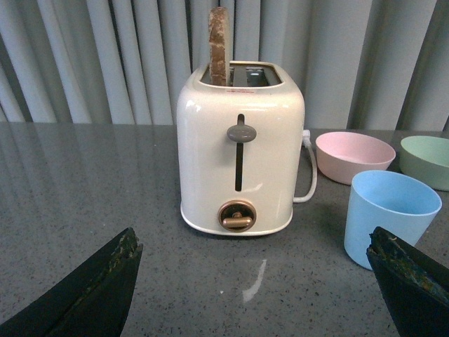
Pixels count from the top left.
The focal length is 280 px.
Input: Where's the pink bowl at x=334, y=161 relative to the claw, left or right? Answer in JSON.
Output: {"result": "right"}
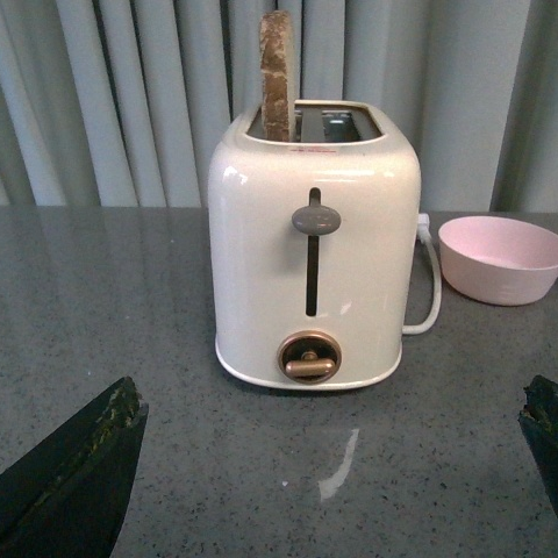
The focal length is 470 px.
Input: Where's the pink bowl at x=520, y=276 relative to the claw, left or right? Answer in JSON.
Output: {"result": "right"}
